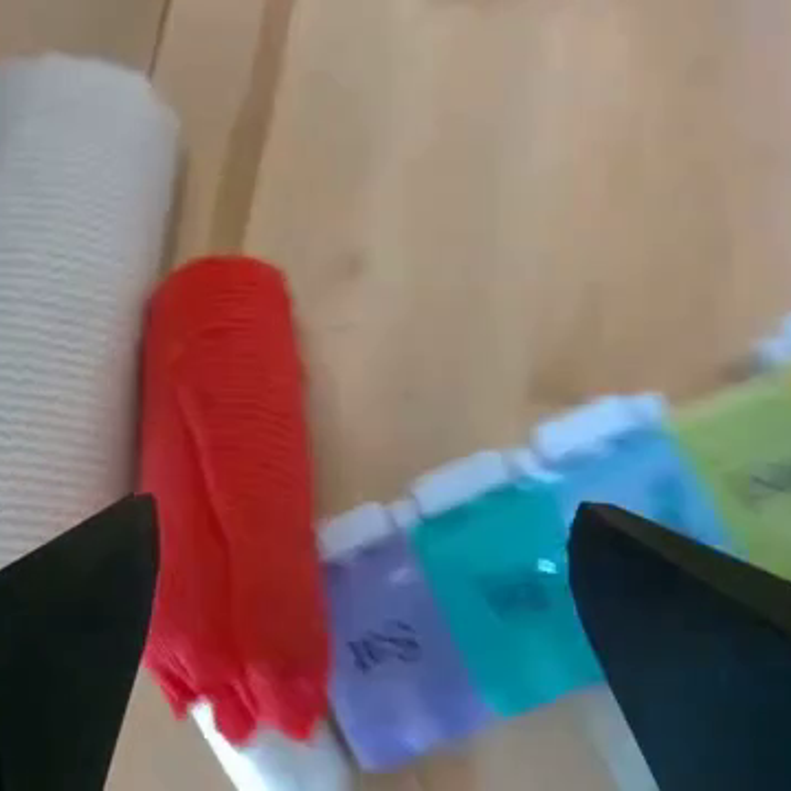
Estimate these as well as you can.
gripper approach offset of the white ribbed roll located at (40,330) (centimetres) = 8.0
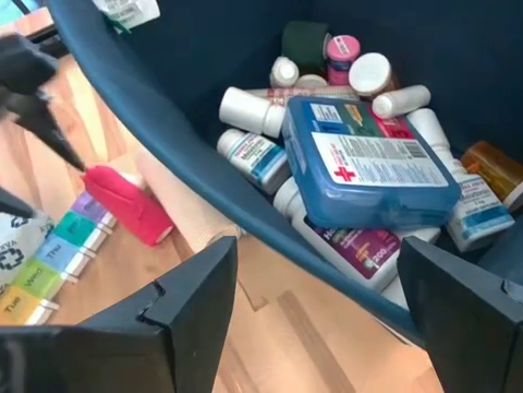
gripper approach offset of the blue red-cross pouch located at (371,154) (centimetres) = 21.4
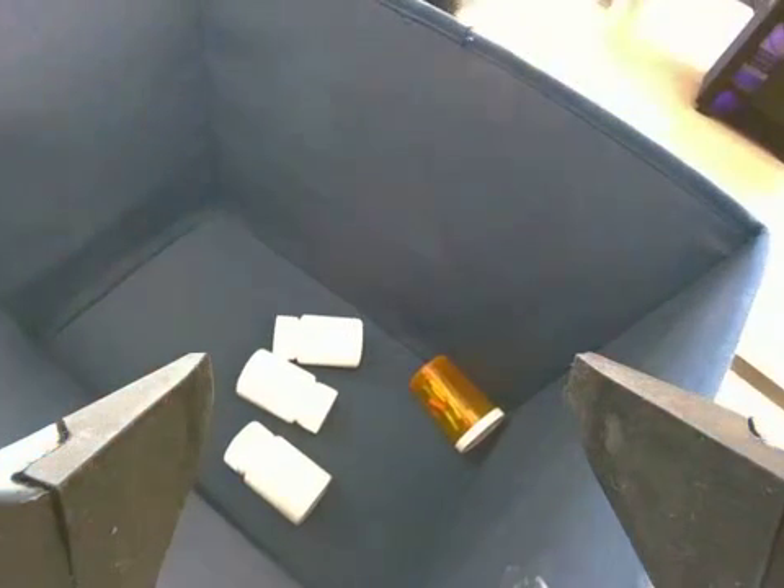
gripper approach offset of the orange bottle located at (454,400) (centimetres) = 26.4
